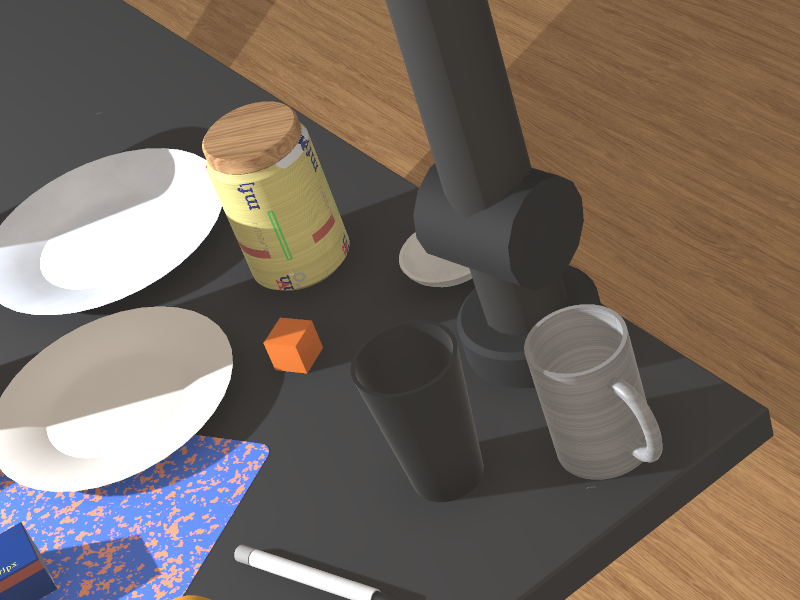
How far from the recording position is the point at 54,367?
4.488ft

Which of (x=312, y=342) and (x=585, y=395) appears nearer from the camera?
(x=585, y=395)

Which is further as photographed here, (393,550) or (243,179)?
(243,179)

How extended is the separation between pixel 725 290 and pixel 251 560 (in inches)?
58.56

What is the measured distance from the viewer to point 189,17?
11.841 ft

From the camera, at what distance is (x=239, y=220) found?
133.2cm

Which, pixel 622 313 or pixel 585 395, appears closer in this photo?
pixel 585 395

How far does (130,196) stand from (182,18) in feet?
7.039

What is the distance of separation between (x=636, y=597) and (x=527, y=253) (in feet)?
3.574

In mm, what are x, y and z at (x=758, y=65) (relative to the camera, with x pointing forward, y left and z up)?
(2906, -609, 399)

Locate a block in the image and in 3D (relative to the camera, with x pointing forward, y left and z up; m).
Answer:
(293,345), at (1.276, 0.080, -0.034)

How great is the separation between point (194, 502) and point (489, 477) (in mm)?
218

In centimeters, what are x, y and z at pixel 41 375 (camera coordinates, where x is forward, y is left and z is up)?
(136.4, 28.6, -6.0)

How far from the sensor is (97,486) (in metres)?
1.240

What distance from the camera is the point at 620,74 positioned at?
300.1 centimetres

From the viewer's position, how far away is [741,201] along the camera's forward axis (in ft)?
8.689

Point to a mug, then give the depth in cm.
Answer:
(594, 398), 108.0 cm

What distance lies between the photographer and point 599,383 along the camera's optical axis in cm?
107.4

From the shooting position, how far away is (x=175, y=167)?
1.536 m
